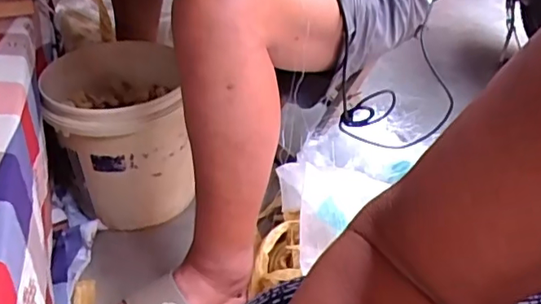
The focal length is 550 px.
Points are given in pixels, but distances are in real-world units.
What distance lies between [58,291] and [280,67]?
490 millimetres

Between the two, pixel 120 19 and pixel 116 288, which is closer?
pixel 116 288

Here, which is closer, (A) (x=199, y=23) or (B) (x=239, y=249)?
(A) (x=199, y=23)

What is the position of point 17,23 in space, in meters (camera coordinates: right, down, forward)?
(-0.369, -0.188, 0.809)

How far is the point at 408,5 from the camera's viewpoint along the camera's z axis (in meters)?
0.864

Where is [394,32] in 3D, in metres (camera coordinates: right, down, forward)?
(0.192, -0.184, 0.857)

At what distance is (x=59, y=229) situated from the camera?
3.132ft

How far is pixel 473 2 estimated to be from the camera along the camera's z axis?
6.737 ft

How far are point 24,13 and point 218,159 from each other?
39.1cm

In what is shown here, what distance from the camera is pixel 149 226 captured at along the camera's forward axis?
100.5 cm

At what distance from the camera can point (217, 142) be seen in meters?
0.686

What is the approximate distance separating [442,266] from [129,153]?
2.259 feet

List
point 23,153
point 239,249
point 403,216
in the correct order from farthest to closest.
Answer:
point 239,249 → point 23,153 → point 403,216

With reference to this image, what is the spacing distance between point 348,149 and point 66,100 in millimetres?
527

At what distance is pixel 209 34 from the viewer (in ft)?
2.018

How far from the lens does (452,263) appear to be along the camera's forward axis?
260 millimetres

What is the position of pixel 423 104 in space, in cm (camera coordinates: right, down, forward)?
(38.0, -11.9, 138.0)

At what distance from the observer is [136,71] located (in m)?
1.021

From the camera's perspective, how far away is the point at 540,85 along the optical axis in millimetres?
219

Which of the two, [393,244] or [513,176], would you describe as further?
[393,244]

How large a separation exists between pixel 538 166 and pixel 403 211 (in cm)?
7.8

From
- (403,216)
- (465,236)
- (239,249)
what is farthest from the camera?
(239,249)

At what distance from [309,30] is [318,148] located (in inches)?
14.54
